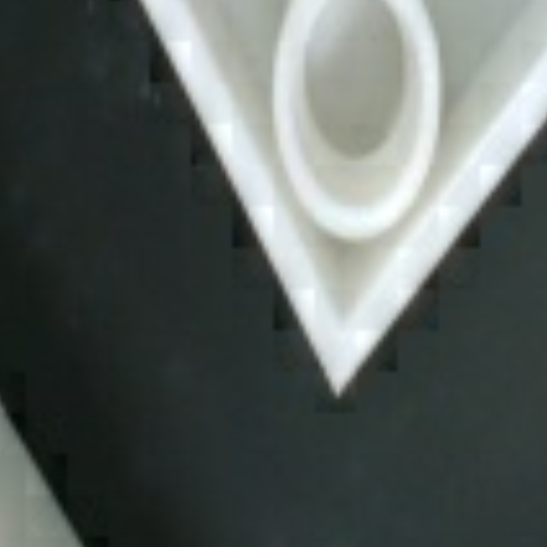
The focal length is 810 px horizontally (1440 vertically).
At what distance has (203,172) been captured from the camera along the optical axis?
7.48 inches

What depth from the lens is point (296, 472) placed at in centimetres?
20.2

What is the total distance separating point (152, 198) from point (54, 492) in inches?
1.93

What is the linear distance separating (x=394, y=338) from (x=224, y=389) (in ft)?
0.137

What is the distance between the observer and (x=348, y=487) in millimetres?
202

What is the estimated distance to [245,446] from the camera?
202 mm

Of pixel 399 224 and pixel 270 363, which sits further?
pixel 270 363

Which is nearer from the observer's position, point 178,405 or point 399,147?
point 399,147

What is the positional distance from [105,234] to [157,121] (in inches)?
0.77

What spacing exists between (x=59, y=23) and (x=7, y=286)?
0.038 m

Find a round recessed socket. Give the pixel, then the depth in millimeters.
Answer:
(353, 85), 183 millimeters

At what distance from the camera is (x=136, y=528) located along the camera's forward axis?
0.207 metres

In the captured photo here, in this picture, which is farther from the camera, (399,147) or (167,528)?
(167,528)

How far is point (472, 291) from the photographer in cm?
19.1

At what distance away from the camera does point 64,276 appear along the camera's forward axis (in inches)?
7.73

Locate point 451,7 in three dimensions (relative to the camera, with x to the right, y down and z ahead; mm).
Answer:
(40, -34, 179)

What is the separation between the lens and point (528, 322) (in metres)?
0.192

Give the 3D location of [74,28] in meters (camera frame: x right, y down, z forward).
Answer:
(-0.044, -0.031, 0.186)
